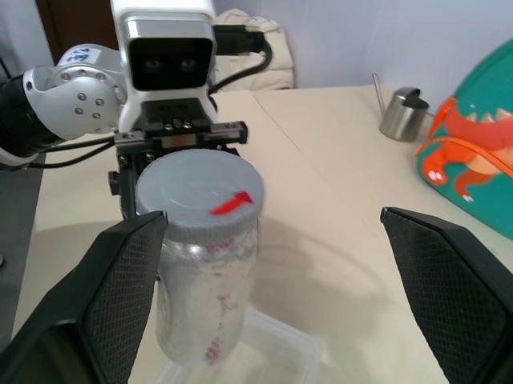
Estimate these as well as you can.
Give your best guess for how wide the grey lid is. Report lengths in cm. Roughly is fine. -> 5
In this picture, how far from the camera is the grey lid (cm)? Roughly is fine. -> 12
